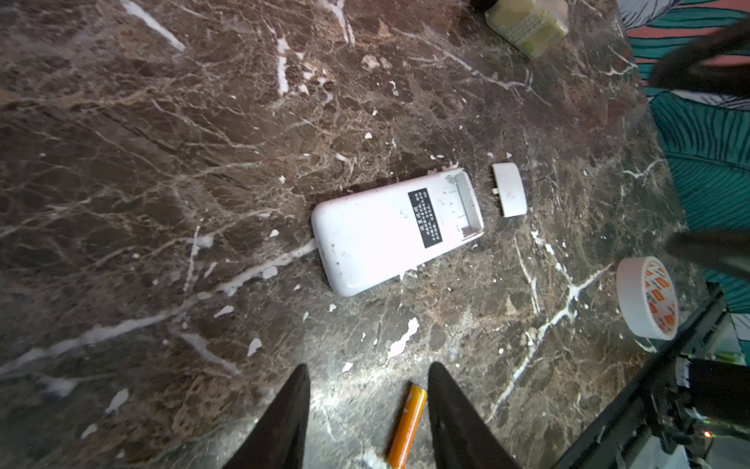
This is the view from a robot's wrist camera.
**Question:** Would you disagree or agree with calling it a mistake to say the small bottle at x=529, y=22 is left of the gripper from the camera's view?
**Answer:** agree

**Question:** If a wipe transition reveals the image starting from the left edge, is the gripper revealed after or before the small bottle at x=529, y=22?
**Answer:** before

